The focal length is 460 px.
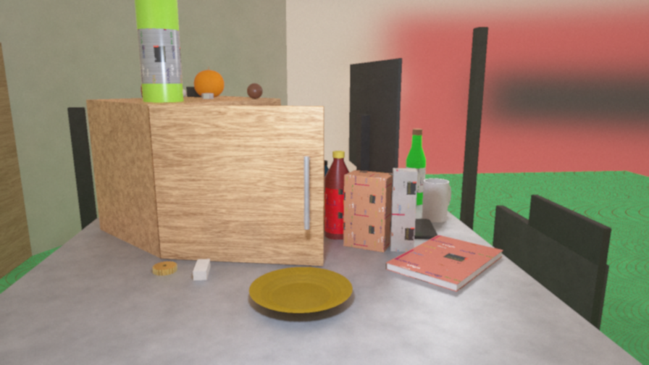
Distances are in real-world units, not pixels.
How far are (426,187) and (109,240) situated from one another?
0.814 meters

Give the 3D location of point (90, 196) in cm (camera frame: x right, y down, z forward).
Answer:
(-113.8, 6.9, 225.3)

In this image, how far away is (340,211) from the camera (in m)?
1.105

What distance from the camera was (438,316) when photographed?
2.507ft

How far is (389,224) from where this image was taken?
1059 millimetres

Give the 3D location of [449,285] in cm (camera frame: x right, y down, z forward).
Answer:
(23.2, 19.2, 86.1)

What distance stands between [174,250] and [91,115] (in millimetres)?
408

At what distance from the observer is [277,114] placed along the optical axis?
90.0 cm

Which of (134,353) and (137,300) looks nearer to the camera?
(134,353)

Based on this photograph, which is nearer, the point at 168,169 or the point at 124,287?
the point at 124,287

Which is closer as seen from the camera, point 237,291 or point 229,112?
point 237,291

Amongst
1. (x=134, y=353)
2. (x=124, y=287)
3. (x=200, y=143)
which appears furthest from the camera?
(x=200, y=143)

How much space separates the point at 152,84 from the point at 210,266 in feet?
1.360

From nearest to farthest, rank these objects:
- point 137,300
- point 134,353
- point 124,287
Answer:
point 134,353
point 137,300
point 124,287

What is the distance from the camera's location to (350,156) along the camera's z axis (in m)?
1.574

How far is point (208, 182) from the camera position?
3.106 feet

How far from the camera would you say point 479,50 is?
8.146 ft

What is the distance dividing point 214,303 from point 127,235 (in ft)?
1.341

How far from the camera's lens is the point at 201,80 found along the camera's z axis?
1195 millimetres

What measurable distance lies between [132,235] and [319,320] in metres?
0.552

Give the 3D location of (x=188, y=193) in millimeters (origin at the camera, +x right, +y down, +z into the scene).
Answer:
(-280, 23, 956)

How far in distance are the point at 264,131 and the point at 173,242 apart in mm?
313

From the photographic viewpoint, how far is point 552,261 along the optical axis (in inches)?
83.15
